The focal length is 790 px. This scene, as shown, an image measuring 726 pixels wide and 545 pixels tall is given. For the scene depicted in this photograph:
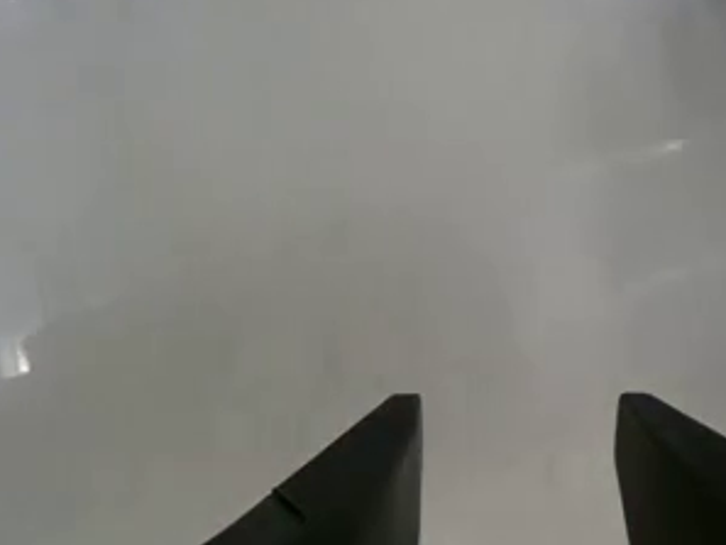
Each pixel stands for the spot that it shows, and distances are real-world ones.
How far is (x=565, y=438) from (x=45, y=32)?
0.145 m

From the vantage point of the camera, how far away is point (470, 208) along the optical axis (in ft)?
0.621

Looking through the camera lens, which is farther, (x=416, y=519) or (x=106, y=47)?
(x=106, y=47)

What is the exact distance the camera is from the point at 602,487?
0.622 ft

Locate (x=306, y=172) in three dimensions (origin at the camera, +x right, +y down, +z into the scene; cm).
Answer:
(-1.2, -2.2, 18.2)

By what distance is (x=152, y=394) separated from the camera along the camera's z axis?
0.564 ft

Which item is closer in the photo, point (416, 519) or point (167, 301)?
point (416, 519)

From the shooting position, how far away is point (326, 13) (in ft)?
0.613

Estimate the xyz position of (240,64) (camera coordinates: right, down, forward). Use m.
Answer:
(-0.026, -0.045, 0.182)

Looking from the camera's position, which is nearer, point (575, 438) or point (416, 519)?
point (416, 519)

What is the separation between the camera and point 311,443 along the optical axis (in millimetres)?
177

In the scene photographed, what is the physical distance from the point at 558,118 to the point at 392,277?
5.8cm

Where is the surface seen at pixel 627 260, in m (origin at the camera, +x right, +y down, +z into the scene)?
(0.067, -0.003, 0.196)

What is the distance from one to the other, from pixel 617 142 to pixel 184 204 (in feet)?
0.347

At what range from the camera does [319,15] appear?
186 mm

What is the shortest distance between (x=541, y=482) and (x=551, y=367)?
1.09 inches

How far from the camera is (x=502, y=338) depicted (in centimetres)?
18.8

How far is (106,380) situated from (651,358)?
0.127 metres

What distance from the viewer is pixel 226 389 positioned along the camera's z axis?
0.175 m

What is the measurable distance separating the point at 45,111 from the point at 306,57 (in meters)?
0.055

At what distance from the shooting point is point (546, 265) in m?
0.192
